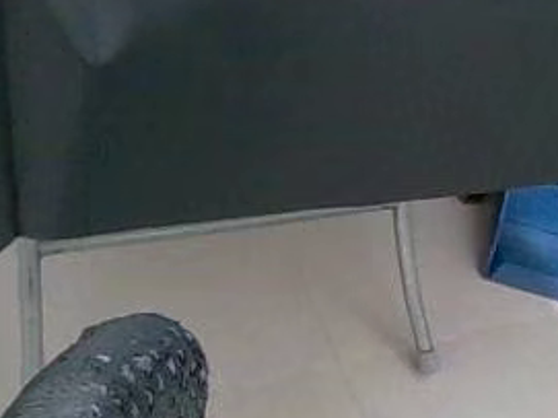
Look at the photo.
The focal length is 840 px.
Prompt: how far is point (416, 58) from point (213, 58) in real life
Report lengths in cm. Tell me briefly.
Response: The segment joining point (213, 58) and point (416, 58) has a length of 7.4 centimetres.

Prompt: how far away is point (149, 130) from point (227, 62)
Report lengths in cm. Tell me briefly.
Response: distance from point (227, 62) to point (149, 130) is roughly 3.5 centimetres

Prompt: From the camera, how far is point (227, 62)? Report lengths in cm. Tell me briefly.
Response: The distance from the camera to point (227, 62) is 27.5 centimetres.

